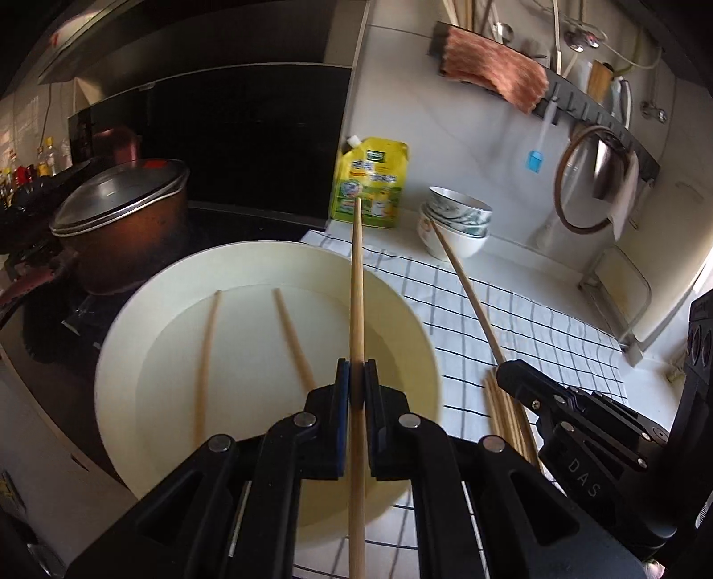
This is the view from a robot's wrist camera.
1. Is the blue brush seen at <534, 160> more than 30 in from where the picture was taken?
No
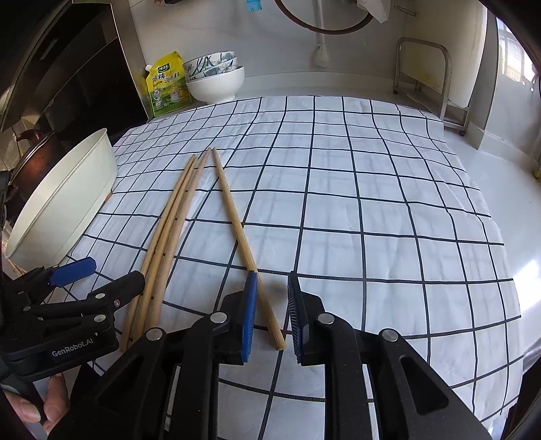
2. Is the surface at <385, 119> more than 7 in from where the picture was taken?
Yes
